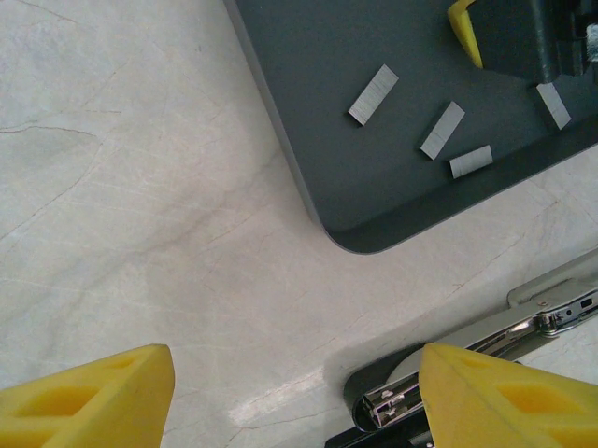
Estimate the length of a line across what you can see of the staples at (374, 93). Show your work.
Actual size ≈ 3.6 cm
Endpoints: (355, 119), (391, 71)
Apparent size = √((391 - 355)² + (119 - 71)²) = 60 px
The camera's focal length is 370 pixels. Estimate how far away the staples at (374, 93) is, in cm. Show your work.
Depth = focal length · actual size / apparent size = 370 · 3.6 / 60 = 22.2 cm
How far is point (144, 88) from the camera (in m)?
0.187
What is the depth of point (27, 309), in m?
0.180
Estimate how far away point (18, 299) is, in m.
0.179
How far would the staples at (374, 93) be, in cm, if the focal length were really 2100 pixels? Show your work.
Depth = focal length · actual size / apparent size = 2100 · 3.6 / 60 = 126.0 cm
